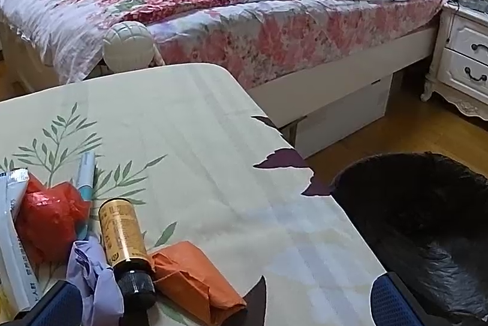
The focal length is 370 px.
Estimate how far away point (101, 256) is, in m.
0.189
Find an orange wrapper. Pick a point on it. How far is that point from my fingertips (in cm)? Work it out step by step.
Where the fingertips would meet: at (221, 276), depth ≈ 13.1 cm
Orange wrapper: at (188, 278), depth ≈ 18.1 cm
Forward = object depth − fingertip depth = 18.1 − 13.1 = 5.0 cm
Right of the fingertips ≈ -1.7 cm
Down from the fingertips ≈ 1.5 cm
Straight-line distance = √(forward² + right² + down²) = √(5.0² + (-1.7)² + 1.5²) = 5.5 cm
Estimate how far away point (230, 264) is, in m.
0.213
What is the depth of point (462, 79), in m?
1.478
